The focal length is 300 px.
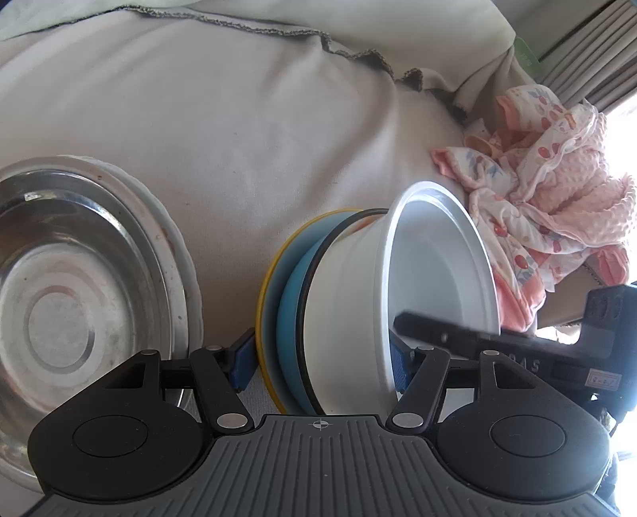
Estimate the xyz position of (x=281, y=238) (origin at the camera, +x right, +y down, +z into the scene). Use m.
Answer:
(-0.030, -0.019, 0.231)

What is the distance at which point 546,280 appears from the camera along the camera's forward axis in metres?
0.405

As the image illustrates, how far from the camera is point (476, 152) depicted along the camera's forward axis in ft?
1.460

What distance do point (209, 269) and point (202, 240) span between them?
0.022m

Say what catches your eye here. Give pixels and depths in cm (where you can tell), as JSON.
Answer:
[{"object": "white bowl", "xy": [358, 318]}, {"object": "steel plate", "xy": [80, 298], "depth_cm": 14.0}, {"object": "white plate", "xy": [177, 243], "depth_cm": 14.1}, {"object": "black-rimmed bowl", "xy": [319, 255]}]

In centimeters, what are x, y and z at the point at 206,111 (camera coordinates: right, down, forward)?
(-10.3, -13.9, 23.4)

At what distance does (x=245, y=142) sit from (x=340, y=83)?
196 millimetres

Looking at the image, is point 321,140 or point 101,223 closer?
point 101,223

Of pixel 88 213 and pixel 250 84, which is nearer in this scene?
pixel 88 213

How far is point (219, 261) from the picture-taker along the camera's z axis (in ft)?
0.661

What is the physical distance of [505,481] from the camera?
3.6cm

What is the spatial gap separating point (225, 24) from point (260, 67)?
113mm

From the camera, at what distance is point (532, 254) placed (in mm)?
403

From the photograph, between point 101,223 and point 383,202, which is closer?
point 101,223

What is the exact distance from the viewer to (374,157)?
31.3 centimetres

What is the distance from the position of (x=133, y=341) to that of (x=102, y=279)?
0.142 feet

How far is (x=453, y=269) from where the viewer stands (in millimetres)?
172

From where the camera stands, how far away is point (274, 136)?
26.2 centimetres
